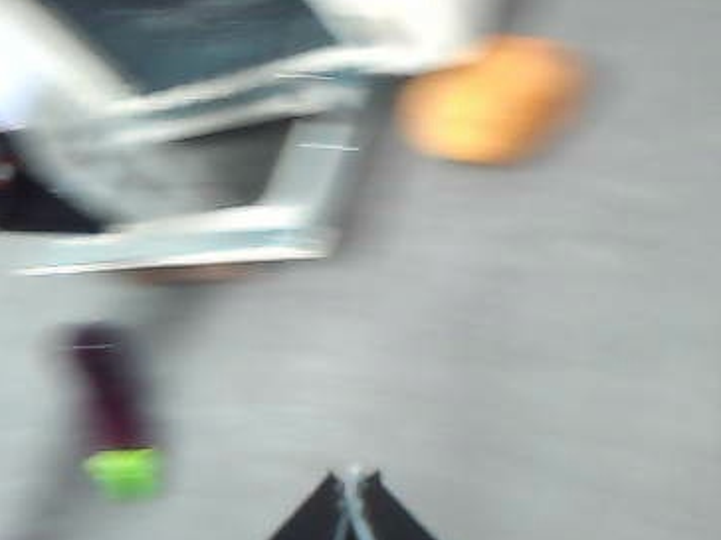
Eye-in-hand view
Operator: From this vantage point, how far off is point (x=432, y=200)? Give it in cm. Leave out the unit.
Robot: 57.3
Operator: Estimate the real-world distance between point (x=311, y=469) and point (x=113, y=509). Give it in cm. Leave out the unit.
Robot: 16.0
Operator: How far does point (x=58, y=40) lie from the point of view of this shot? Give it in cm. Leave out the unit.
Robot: 70.7
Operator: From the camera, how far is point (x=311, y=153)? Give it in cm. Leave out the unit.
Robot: 66.8
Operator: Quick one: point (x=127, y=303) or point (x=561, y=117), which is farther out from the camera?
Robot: point (x=127, y=303)
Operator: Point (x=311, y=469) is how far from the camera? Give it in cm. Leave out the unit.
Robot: 50.9
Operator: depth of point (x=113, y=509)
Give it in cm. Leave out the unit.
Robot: 58.3
